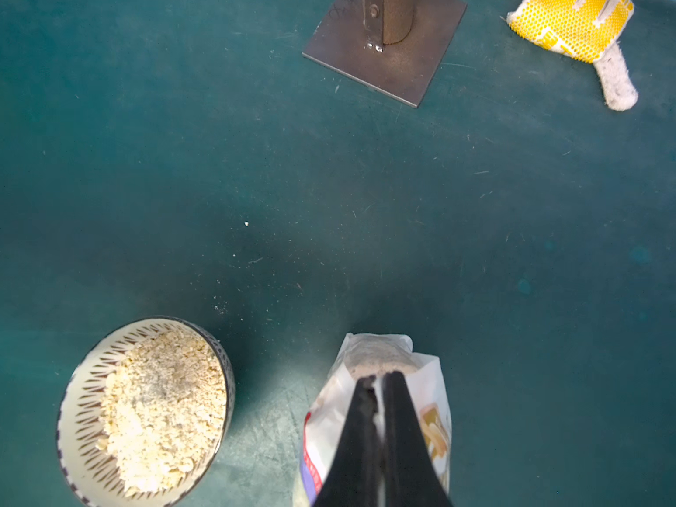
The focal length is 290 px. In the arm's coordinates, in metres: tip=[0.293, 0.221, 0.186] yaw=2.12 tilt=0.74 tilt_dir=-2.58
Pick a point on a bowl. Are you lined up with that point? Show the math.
Bowl: at (89, 467)
Where the gripper would land if lowered straight down: (370, 350)
Gap right in the picture ~ -0.191 m
Gap up in the picture ~ -0.068 m
Picture right, in the arm's axes = (cos(yaw), sin(yaw)) = (cos(2.12), sin(2.12)) = (-0.522, 0.853)
Picture up, in the arm's axes = (-sin(yaw), cos(yaw)) = (-0.853, -0.522)
Move = gap right * picture right + gap up * picture up = -0.191 * (-0.522, 0.853) + (-0.068) * (-0.853, -0.522) = (0.158, -0.127) m
Target = tip + move = (0.293, 0.221) + (0.158, -0.127) = (0.451, 0.094) m
Length of the move = sqrt(0.158**2 + (-0.127)**2) = 0.203 m
Lined up (within 0.02 m)? 0.203 >= 0.02, so no
